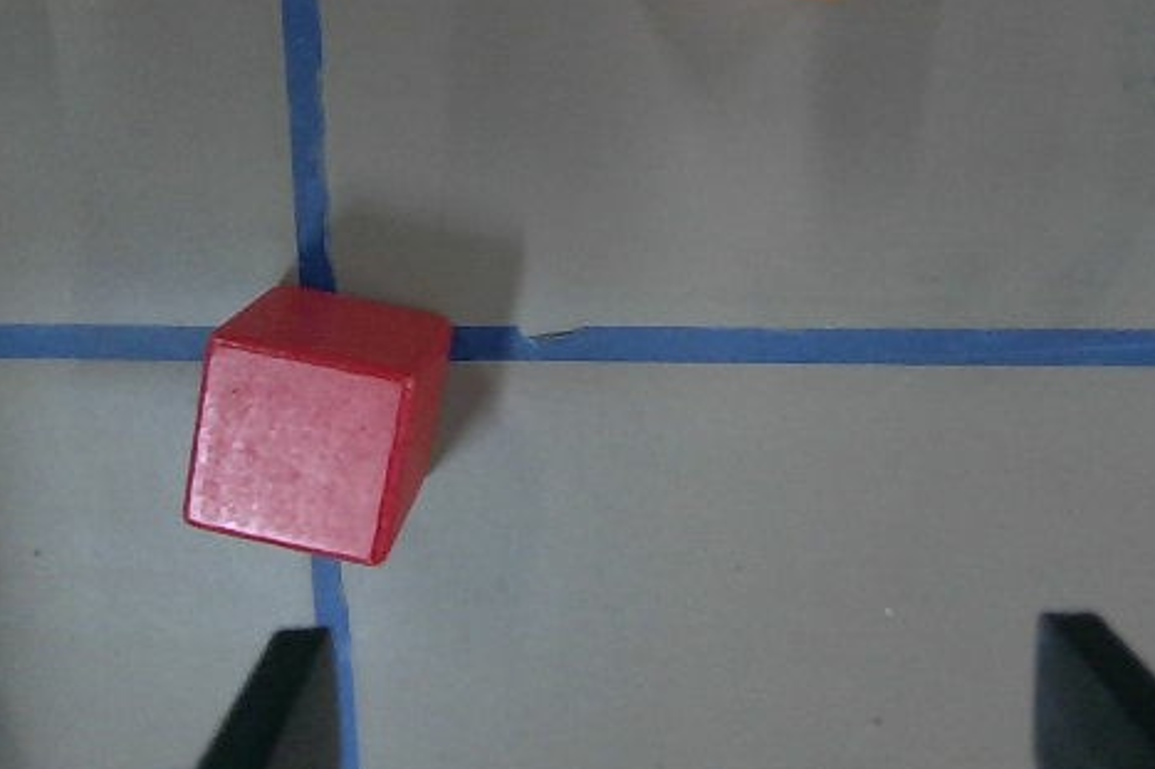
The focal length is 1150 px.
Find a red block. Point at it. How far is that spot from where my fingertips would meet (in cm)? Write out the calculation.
Where the fingertips would meet: pixel (678, 646), depth ≈ 16.0 cm
Red block: pixel (322, 382), depth ≈ 25.9 cm
Ahead = object depth - fingertip depth = 25.9 - 16.0 = 9.9 cm
Right of the fingertips ≈ -7.3 cm
Down from the fingertips ≈ -2.4 cm
Total distance = √(ahead² + right² + down²) = √(9.9² + (-7.3)² + (-2.4)²) = 12.5 cm
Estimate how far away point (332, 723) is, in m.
0.14
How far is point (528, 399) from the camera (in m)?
0.31
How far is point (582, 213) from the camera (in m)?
0.30
